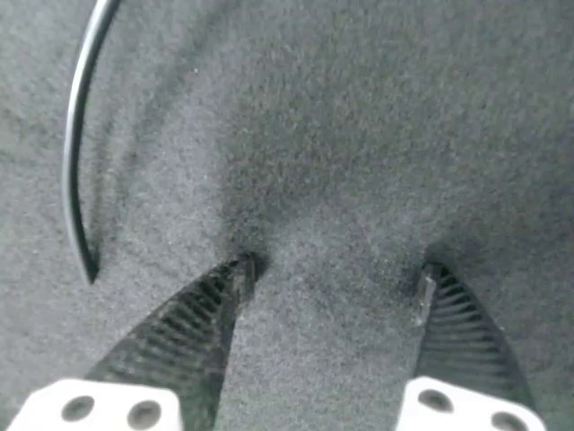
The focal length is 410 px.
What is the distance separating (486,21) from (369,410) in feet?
0.398

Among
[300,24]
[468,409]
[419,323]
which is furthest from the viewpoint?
[419,323]

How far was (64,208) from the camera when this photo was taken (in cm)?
10.8

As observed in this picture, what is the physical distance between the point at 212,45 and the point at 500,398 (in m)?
0.091

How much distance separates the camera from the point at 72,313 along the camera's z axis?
0.422 feet

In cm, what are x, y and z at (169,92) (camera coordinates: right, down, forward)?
(-2.7, -2.8, 9.7)

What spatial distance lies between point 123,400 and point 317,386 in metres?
0.082

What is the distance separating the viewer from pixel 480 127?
0.316 feet

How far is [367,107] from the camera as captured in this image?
96mm

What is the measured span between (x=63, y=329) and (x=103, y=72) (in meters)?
0.084

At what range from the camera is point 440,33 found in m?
0.088

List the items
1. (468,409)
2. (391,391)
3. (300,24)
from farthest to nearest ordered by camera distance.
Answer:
1. (391,391)
2. (300,24)
3. (468,409)

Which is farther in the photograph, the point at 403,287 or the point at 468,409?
the point at 403,287

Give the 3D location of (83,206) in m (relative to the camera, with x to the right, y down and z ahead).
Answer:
(-0.054, -0.001, 0.112)

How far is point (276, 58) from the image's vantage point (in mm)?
92

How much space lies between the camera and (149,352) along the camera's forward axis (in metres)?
0.080

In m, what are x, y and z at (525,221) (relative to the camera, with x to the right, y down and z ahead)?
(0.063, 0.003, 0.106)

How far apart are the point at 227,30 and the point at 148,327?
66mm

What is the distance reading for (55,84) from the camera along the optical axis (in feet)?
0.321

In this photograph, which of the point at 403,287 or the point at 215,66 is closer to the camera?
the point at 215,66

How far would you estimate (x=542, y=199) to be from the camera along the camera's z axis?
0.103 m

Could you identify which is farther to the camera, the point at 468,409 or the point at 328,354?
the point at 328,354

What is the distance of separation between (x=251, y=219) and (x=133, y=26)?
0.053m
